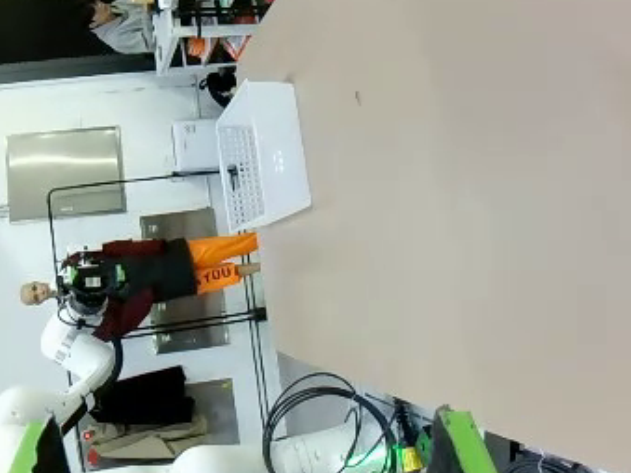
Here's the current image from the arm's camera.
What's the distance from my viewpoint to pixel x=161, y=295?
3.76m
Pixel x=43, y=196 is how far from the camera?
4.11m
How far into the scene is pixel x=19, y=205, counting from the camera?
4.06m
